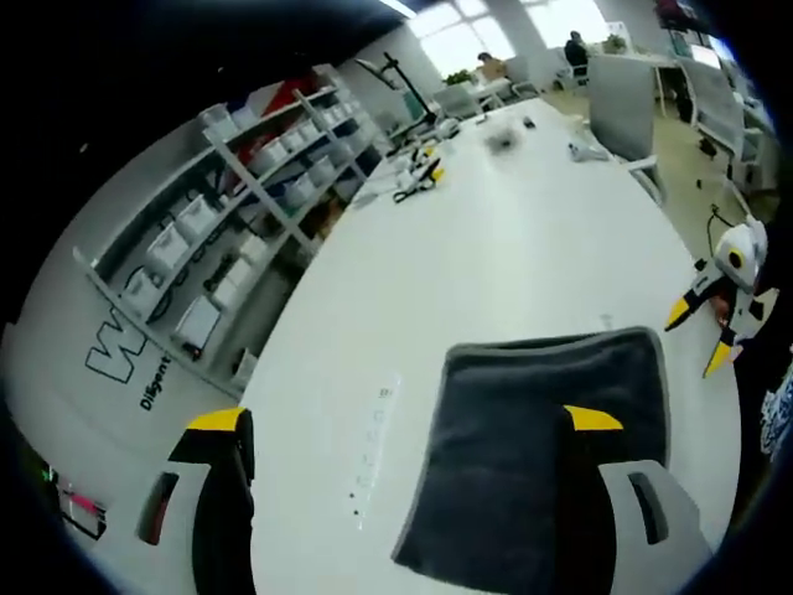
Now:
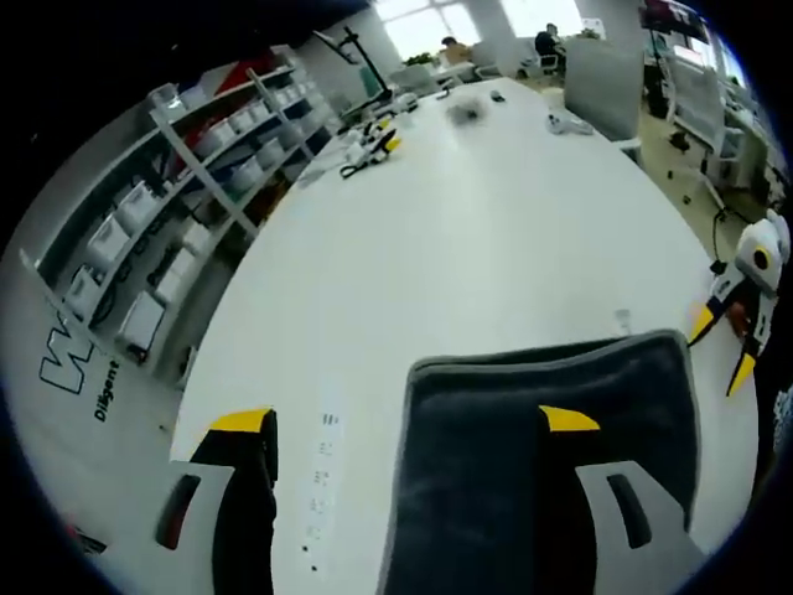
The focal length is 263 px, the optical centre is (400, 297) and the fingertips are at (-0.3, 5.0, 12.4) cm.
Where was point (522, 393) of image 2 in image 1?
[522, 371]
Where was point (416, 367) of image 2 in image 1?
[452, 349]
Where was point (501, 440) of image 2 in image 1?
[506, 404]
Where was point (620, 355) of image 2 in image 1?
[597, 345]
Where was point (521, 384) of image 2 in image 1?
[523, 364]
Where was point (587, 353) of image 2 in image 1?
[573, 343]
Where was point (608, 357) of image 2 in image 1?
[588, 347]
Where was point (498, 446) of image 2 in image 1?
[504, 409]
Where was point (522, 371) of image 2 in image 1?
[524, 354]
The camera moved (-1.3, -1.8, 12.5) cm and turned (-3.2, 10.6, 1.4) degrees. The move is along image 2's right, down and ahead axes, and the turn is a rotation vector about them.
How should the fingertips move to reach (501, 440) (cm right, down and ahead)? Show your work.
Match in image 1: (506, 404)
Lens distortion: too large to triangulate
Depth ≈ 21.4 cm
Right of the camera ≈ 9.7 cm
Down from the camera ≈ 13.9 cm
Offset = (right, down, depth) - fingertips = (9.7, 13.9, 21.4) - (-0.3, 5.0, 12.4) = (10.0, 8.9, 9.0) cm
Between the fingers? no
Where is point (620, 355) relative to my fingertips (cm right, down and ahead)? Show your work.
Match in image 1: (597, 345)
Lens distortion: too large to triangulate
Depth ≈ 19.7 cm
Right of the camera ≈ 22.8 cm
Down from the camera ≈ 6.0 cm
Offset = (right, down, depth) - fingertips = (22.8, 6.0, 19.7) - (-0.3, 5.0, 12.4) = (23.1, 1.0, 7.3) cm
Between the fingers? no
